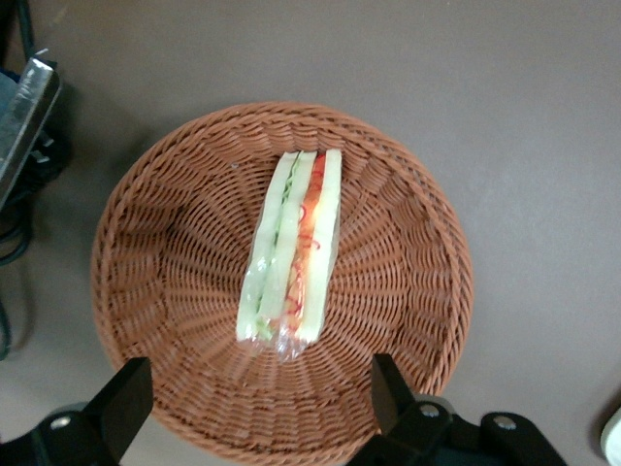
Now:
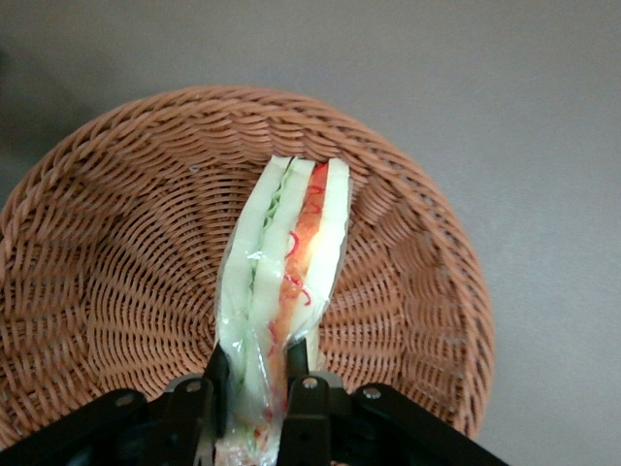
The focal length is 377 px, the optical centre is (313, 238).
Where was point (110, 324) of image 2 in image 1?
[182, 290]
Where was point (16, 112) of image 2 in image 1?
[93, 135]
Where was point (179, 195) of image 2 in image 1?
[226, 186]
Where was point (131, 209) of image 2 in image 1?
[189, 201]
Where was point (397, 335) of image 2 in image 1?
[402, 277]
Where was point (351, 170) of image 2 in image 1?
[354, 155]
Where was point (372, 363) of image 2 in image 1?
[385, 301]
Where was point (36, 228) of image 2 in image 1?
[127, 222]
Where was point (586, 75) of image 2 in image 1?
[535, 58]
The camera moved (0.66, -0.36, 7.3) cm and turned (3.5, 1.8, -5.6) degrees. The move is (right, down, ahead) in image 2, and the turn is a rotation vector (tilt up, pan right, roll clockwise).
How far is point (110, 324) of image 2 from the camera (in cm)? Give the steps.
Same point in image 1: (182, 290)
Lens distortion: small
With the camera's turn undone = (182, 290) rotated by (-3.5, -1.8, 5.6) degrees = (162, 300)
Shift in x = 162 - 110 = 52 px
Pixels from centre = 162 - 313 = -151 px
Depth = (focal length * move right - pixels from centre * move ahead) / shift = (377 * 0.66 - (-151) * 7.3) / 52 = (248.82 - (-1102.3)) / 52 = 1351.12 / 52 = 26.0 cm
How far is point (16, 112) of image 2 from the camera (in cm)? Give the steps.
Same point in image 1: (93, 135)
Lens distortion: small
With the camera's turn undone = (93, 135) rotated by (-3.5, -1.8, 5.6) degrees = (91, 136)
Shift in x = 91 - 16 = 75 px
Pixels from centre = 91 - 313 = -222 px
Depth = (focal length * move right - pixels from centre * move ahead) / shift = (377 * 0.66 - (-222) * 7.3) / 75 = (248.82 - (-1620.6)) / 75 = 1869.42 / 75 = 24.9 cm
